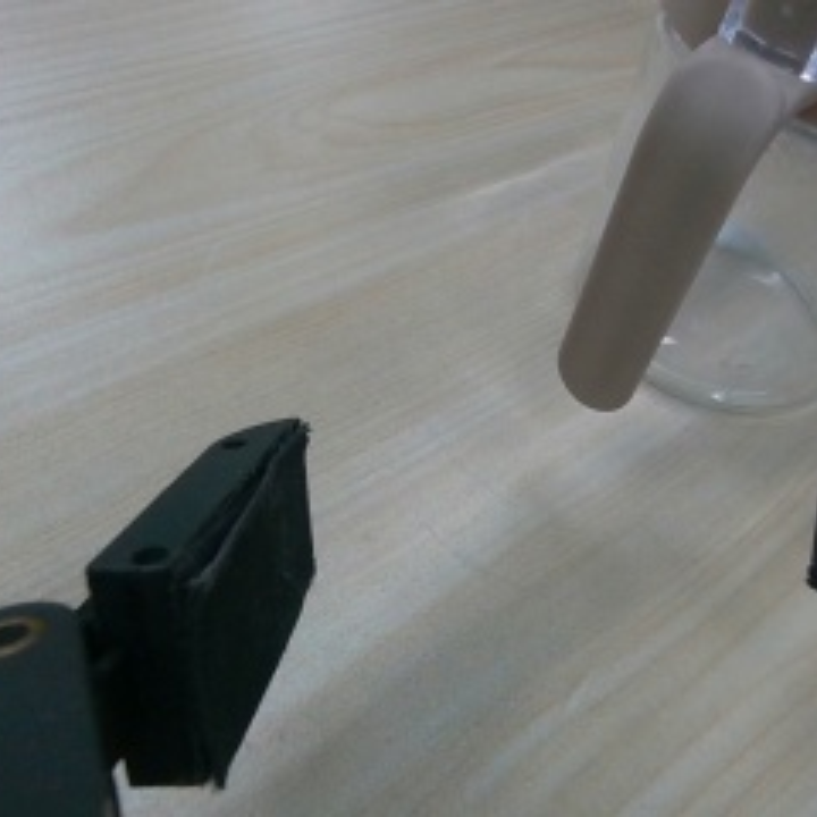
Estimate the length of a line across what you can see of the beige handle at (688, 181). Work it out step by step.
Actual span ~ 6.5 cm
Opposite edges: (559, 364), (772, 65)
Span in pixels = sqrt((772 - 559)**2 + (364 - 65)**2) = 367 px
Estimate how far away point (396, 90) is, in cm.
24.8
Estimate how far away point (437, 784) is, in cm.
12.4
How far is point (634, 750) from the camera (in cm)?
13.3
